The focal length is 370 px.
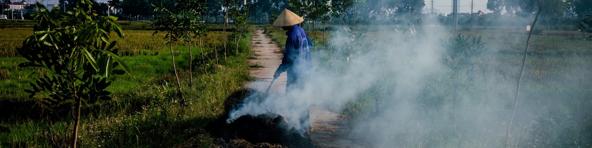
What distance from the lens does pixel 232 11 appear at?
35.7 ft

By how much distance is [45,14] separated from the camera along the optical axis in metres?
2.57

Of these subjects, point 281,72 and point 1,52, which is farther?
point 1,52

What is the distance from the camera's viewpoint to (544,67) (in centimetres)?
912

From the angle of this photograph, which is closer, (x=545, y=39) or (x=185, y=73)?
(x=185, y=73)

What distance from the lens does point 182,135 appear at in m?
4.16

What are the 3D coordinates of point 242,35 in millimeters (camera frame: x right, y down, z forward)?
(-2945, -2084, 20203)

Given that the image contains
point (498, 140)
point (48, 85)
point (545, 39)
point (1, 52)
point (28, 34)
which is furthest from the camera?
point (28, 34)

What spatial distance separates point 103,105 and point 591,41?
63.9 feet

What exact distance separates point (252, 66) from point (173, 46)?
8.96m

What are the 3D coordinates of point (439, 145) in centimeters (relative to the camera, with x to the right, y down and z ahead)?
(152, 75, 391)

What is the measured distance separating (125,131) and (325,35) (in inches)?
922

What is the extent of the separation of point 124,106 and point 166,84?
72 cm

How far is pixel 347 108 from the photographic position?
19.2 feet

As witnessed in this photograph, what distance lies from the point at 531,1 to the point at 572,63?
8.03 feet

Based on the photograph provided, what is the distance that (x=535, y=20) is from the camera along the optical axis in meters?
3.43

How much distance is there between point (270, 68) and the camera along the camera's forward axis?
10359mm

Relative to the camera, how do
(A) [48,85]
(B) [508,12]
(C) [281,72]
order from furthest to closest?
(B) [508,12]
(C) [281,72]
(A) [48,85]

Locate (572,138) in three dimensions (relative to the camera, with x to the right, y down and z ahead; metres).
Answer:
(3.06, 0.71, 4.10)

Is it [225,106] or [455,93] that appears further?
[225,106]

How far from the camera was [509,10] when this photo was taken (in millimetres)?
8570

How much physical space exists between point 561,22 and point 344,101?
140 ft

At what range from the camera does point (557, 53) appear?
13.2 meters
